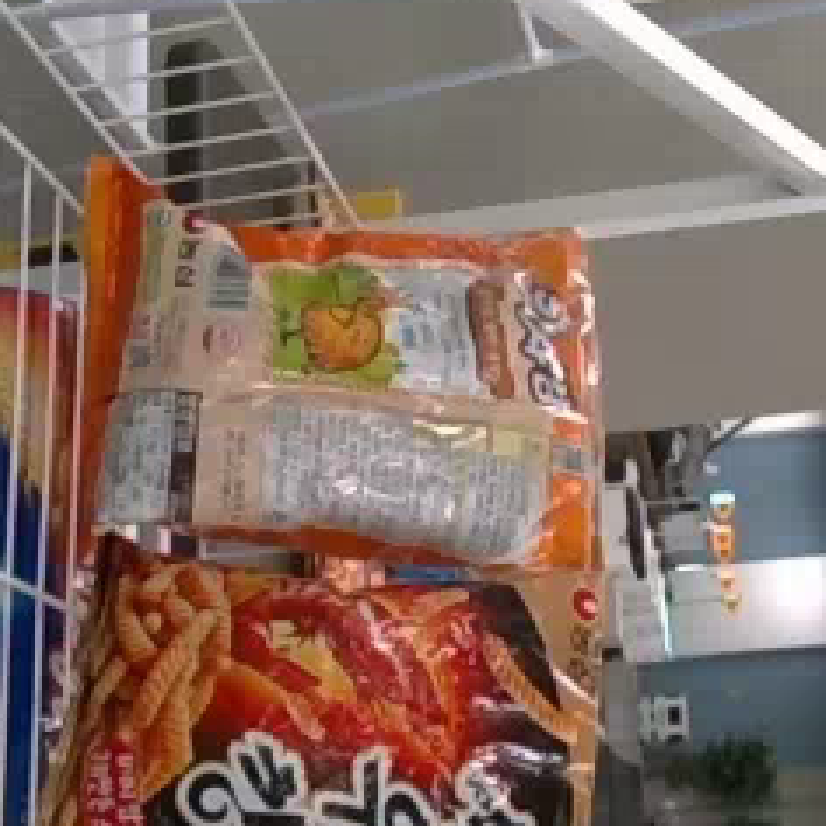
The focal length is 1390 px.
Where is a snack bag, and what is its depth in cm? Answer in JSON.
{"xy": [337, 393], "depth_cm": 53.5}
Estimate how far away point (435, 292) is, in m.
0.565
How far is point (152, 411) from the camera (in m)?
0.525
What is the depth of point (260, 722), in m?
0.508
